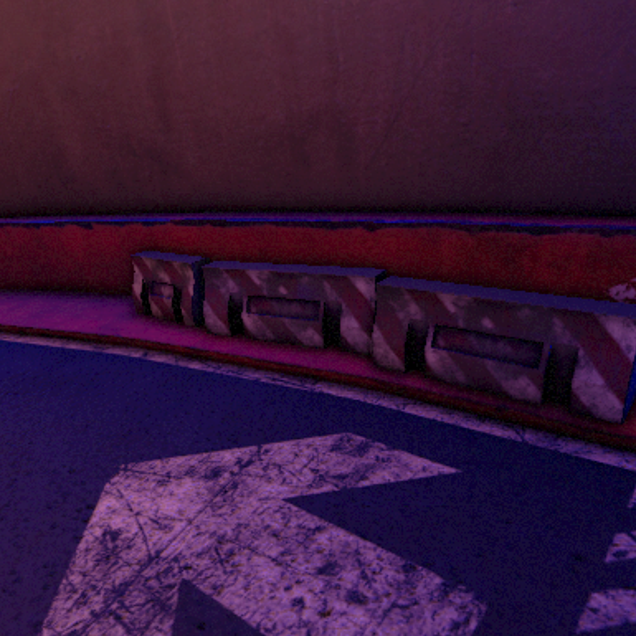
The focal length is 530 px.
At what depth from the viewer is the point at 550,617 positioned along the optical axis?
2.74 metres

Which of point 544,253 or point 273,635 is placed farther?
point 544,253

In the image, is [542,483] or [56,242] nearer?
[542,483]

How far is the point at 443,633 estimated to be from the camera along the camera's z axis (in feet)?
8.94

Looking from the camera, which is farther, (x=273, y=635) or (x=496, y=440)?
(x=496, y=440)

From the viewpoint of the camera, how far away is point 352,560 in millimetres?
3301

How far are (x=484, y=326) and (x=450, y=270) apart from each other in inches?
63.4

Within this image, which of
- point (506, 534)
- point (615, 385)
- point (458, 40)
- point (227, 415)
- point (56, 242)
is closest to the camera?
point (506, 534)

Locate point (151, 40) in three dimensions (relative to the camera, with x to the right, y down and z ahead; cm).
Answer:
(-238, -394, 821)

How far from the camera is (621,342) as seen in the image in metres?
4.11

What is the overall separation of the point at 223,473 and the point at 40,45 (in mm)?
8179

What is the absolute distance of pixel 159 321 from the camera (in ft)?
26.0

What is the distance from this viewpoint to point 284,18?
7.07 meters

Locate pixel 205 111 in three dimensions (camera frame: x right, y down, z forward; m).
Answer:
(-1.63, -2.97, 8.20)

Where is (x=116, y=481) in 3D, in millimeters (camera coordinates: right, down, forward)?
(-1706, 1410, 4447)

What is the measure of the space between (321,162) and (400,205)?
128 centimetres

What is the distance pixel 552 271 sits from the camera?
5.60 m

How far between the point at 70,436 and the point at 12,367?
8.40ft

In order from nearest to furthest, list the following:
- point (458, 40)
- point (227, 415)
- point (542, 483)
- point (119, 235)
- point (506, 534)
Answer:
1. point (506, 534)
2. point (542, 483)
3. point (227, 415)
4. point (458, 40)
5. point (119, 235)

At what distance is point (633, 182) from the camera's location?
5405mm

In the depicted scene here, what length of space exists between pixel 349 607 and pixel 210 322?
472 centimetres

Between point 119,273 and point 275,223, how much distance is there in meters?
3.42

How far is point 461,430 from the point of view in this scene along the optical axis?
15.1ft
